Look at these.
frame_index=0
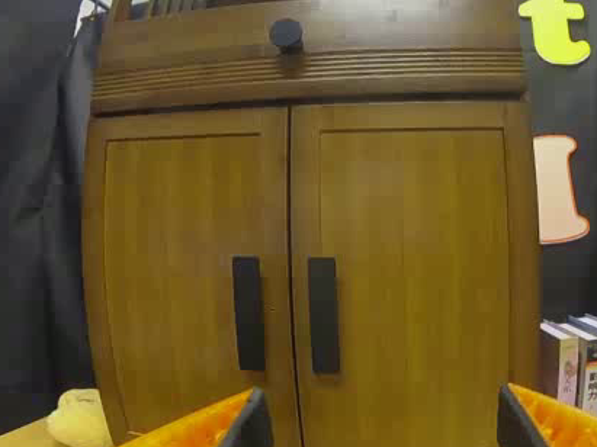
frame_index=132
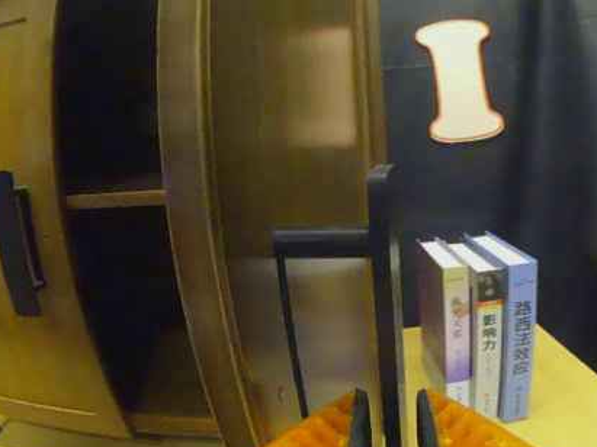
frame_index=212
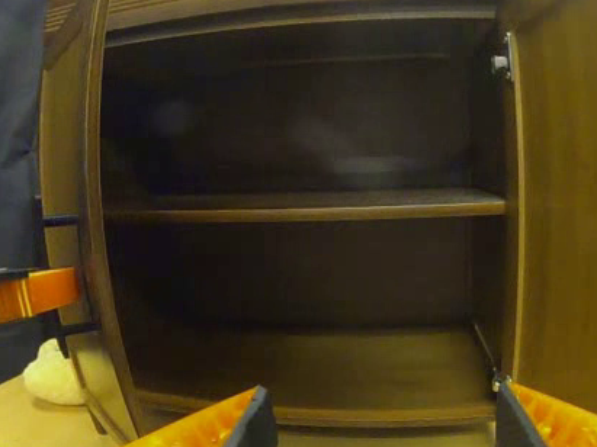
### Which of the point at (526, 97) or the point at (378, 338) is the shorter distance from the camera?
The point at (526, 97)

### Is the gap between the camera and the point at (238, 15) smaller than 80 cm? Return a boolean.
True

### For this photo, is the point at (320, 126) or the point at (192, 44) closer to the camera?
The point at (192, 44)

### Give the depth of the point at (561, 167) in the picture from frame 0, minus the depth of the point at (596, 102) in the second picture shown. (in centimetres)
32.4 cm

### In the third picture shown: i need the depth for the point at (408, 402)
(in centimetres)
About 53.2 cm

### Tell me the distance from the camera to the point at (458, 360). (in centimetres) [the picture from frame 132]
About 54.1 cm

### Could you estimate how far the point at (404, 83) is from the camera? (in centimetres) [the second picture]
About 98.7 cm

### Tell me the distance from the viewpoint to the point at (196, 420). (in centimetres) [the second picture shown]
About 46.6 cm

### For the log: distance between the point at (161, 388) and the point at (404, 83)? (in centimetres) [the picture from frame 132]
About 84.9 cm

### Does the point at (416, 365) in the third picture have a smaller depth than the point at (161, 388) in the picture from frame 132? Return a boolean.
False

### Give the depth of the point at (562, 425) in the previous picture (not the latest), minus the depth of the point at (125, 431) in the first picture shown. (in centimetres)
-10.9 cm

